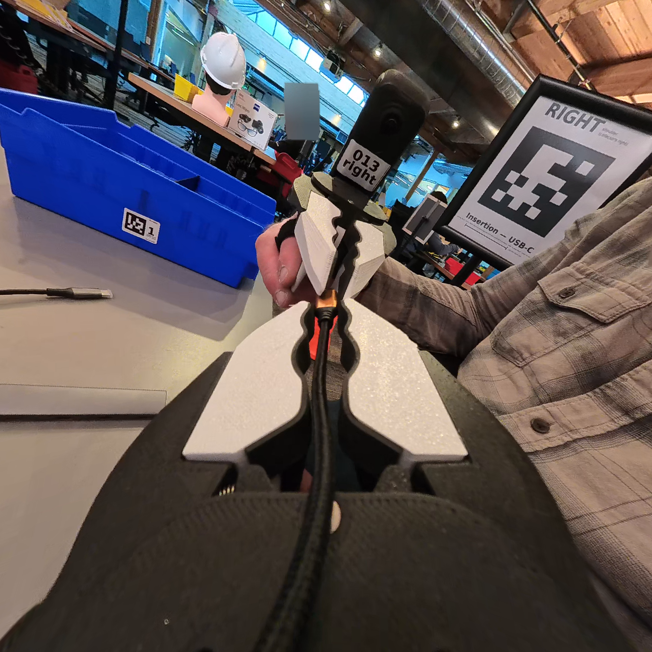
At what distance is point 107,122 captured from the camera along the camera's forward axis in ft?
1.394

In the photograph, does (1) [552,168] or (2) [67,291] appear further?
(1) [552,168]

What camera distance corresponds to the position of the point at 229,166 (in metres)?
2.697

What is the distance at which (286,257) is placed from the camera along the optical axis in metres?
0.198

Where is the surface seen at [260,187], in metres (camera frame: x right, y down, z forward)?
(-0.561, -1.187, 2.346)

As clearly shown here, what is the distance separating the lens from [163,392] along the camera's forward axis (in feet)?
0.717

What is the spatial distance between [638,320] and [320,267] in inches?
10.21

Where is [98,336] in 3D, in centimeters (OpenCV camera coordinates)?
(-19.2, 0.9, 23.1)

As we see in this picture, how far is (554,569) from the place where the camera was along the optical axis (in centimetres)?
4.6

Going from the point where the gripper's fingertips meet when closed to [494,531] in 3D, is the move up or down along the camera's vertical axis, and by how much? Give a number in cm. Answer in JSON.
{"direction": "down", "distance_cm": 4.6}

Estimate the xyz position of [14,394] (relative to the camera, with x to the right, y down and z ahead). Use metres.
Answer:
(-0.189, 0.041, 0.165)

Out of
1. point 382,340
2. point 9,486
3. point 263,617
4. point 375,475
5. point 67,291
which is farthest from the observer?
point 67,291

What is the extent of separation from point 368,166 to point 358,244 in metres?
0.104

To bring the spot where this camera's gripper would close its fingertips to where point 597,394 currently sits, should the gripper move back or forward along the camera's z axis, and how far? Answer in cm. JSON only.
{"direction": "forward", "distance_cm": 7.1}

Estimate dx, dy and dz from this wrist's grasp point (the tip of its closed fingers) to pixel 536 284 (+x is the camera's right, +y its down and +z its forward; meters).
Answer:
(0.267, -0.043, 0.206)

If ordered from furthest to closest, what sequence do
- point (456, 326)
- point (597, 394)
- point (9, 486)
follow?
1. point (456, 326)
2. point (597, 394)
3. point (9, 486)

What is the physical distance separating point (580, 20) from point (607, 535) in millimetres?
5094

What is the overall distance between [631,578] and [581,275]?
242 mm

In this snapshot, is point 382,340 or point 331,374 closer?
point 382,340

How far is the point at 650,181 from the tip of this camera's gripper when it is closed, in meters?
0.347

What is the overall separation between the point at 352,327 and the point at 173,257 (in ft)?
1.157

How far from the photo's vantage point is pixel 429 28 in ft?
10.452

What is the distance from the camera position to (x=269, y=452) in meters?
0.066

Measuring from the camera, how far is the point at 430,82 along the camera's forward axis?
12.213ft

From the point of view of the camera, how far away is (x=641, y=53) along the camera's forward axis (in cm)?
295.6

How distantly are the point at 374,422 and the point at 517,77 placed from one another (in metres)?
4.938

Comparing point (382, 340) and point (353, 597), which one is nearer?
point (353, 597)
